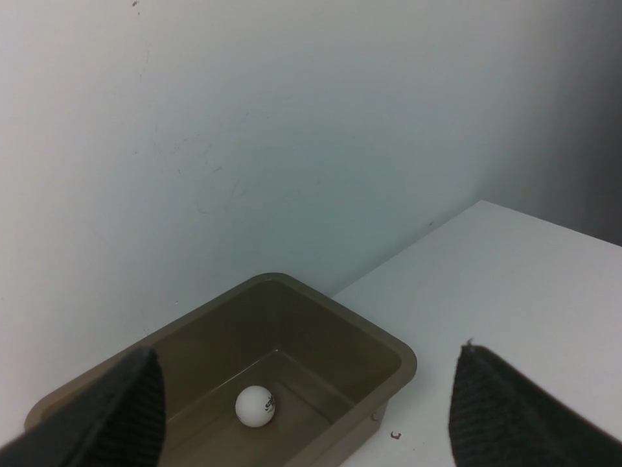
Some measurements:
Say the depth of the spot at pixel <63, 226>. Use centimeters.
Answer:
About 49.6 cm from the camera.
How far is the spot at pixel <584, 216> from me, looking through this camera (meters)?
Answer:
1.329 m or so.
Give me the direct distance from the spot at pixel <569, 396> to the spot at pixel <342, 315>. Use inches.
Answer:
About 9.7 in apart.
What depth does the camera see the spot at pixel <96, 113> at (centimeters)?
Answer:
Depth: 48.2 cm.
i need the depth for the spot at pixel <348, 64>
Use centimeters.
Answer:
It's roughly 66.0 cm from the lens.
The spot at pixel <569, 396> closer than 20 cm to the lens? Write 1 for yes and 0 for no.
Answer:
0
